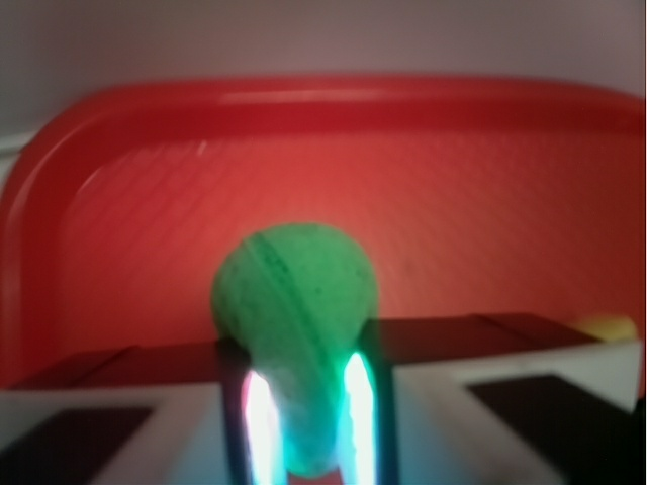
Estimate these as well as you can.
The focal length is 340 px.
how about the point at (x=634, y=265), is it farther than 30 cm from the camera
no
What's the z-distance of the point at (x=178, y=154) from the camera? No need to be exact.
13 cm
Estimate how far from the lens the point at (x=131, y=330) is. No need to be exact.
12 cm
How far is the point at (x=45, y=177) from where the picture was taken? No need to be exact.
12 cm
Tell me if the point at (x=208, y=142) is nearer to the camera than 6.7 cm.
no
